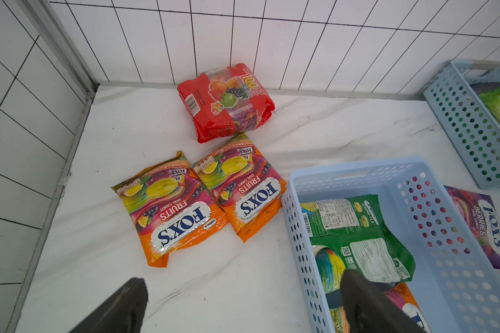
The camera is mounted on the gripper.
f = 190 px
Q: In the wrist camera image, what side-to-side and up-down translation aligns the tool tip with the red bag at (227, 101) in m?
A: For the TCP to aim directly at the red bag, the required in-plane correction is 0.006 metres left and 0.035 metres up.
Q: In the wrist camera image, what side-to-side and up-down translation aligns the tool tip with the marble in m?
A: For the TCP to aim directly at the marble, the required in-plane correction is 0.008 metres left and 0.200 metres down.
Q: In the wrist camera image, what side-to-side and up-down translation aligns the tool tip with the basket at (454, 285) in m?
A: For the TCP to aim directly at the basket at (454, 285), the required in-plane correction is 0.342 metres right and 0.189 metres down.
